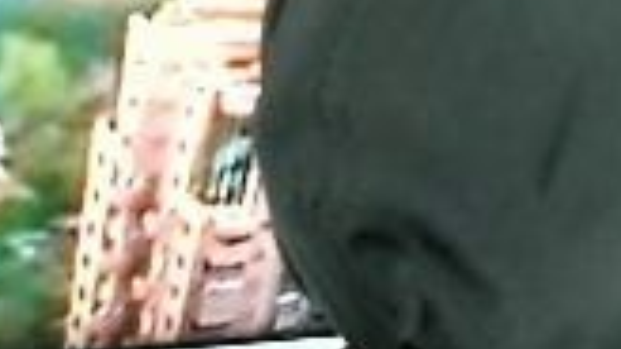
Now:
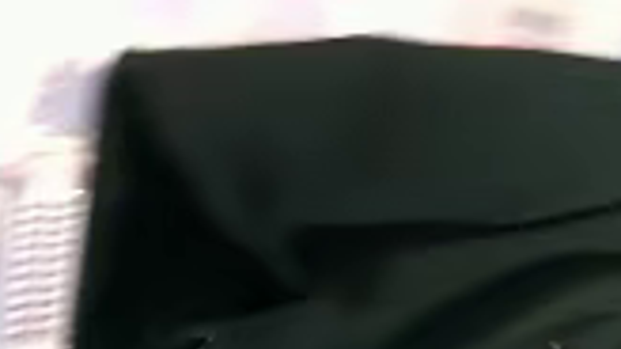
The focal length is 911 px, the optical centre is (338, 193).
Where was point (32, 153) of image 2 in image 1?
out of view
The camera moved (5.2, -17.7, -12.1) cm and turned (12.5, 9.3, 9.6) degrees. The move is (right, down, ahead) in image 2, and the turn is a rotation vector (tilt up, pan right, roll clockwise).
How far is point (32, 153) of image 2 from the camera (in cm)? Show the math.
In image 1: out of view, so can't triangulate
Estimated depth ≈ 22.8 cm
